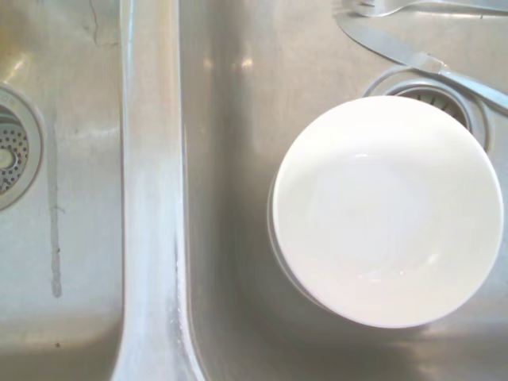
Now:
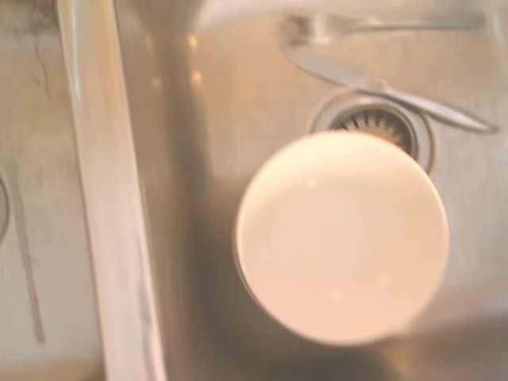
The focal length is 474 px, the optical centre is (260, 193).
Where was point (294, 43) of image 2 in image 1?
[351, 14]
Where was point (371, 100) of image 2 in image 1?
[426, 82]
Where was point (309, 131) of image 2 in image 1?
hidden
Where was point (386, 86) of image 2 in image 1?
[443, 68]
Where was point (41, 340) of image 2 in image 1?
[57, 293]
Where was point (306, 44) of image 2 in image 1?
[364, 17]
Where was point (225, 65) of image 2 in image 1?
[278, 31]
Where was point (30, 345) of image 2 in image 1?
[46, 297]
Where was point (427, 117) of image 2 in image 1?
[483, 105]
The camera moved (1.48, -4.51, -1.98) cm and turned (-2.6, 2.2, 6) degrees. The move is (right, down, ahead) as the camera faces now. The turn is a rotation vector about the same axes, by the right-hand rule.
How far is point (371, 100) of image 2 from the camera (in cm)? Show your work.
Same point in image 1: (426, 82)
Lens distortion: small
With the camera's turn undone = (426, 82) rotated by (2.6, -2.2, -6) degrees = (394, 45)
Disparity in y = 45 - 100 = -55 px
Pixels from centre = 45 - 193 = -148 px
Depth = (focal length * move down - pixels from centre * move ahead) / disparity = (474 * (-4.51) - (-148) * (-1.98)) / (-55) = (-2137.74 - 293.04) / (-55) = -2430.78 / (-55) = 44.2 cm
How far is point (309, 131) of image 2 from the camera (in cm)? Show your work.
Same point in image 1: hidden, so can't triangulate
Estimated depth ≈ 43.6 cm
